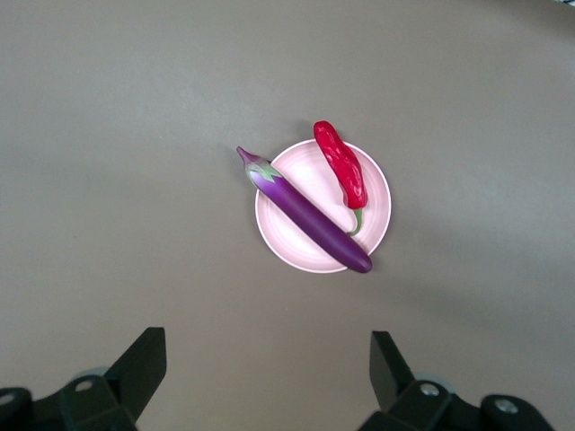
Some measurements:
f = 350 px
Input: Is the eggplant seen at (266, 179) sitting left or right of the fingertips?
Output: left
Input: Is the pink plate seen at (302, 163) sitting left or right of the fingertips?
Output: right
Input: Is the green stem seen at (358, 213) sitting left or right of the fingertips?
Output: right
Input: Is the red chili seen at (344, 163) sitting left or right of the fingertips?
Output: right
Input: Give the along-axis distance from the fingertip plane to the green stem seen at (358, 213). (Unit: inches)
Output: 14.1
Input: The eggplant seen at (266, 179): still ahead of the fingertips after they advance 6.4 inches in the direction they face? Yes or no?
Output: Yes.
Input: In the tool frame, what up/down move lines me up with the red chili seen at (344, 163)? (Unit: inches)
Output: up by 4.3
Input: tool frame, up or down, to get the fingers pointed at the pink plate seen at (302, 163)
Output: up
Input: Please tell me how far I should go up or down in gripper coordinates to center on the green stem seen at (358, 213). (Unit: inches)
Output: up by 1.6
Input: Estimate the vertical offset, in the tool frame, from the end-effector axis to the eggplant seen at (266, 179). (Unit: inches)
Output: up by 3.5
